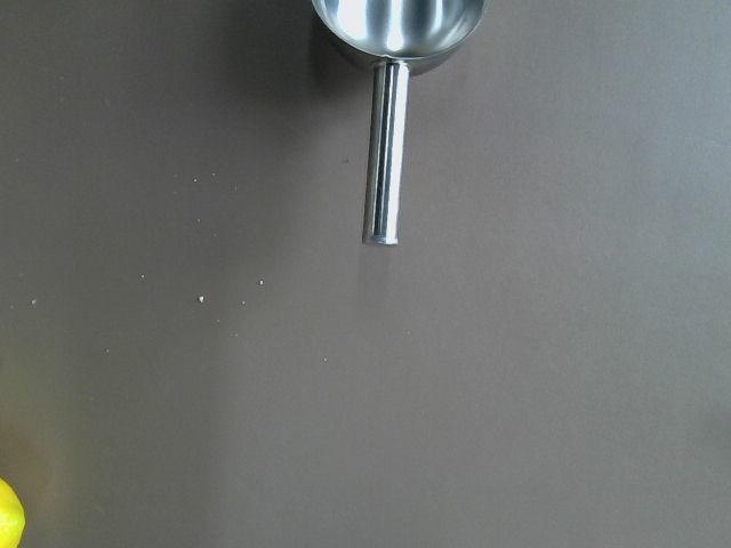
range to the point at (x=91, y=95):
31 cm.
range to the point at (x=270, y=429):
33 cm.
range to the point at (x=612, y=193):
33 cm.
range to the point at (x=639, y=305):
34 cm.
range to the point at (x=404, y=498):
34 cm.
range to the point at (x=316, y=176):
32 cm.
